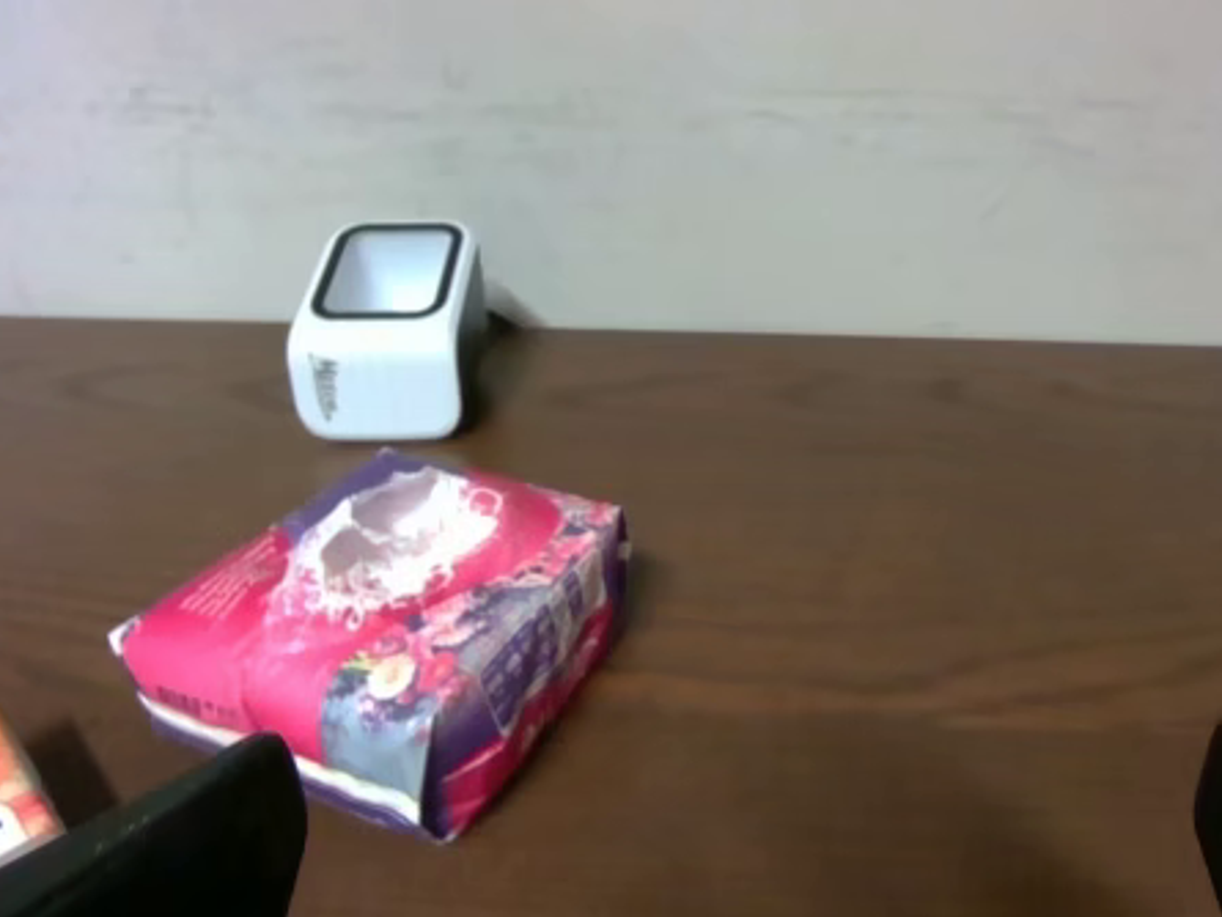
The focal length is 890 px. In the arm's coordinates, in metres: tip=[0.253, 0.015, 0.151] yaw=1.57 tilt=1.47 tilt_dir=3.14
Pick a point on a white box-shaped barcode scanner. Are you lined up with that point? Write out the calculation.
White box-shaped barcode scanner: at (394, 314)
Going straight down, the gripper lands: below the picture
Gap right in the picture ≈ -0.179 m
Gap up in the picture ≈ 0.377 m
Picture right, in the arm's axes = (cos(yaw), sin(yaw)) = (cos(1.57), sin(1.57)) = (0.001, 1.000)
Picture up, in the arm's axes = (-sin(yaw), cos(yaw)) = (-1.000, 0.001)
Move = gap right × picture right + gap up × picture up = -0.179 × (0.001, 1.000) + 0.377 × (-1.000, 0.001) = (-0.377, -0.179) m
New position = tip + move = (0.253, 0.015) + (-0.377, -0.179) = (-0.124, -0.164) m
Distance to move = √((-0.377)² + (-0.179)²) = 0.417 m
Lined up (within 0.02 m)? 0.417 ≥ 0.02, so no
